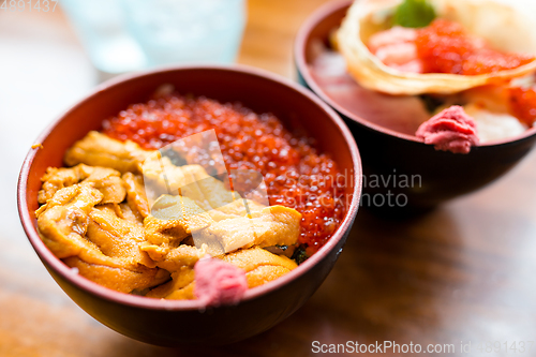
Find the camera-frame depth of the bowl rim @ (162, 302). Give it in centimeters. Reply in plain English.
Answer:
Seen from the camera, the bowl rim @ (162, 302) lies at a depth of 23.7 centimeters.
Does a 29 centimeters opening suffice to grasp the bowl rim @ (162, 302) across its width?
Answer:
Yes.
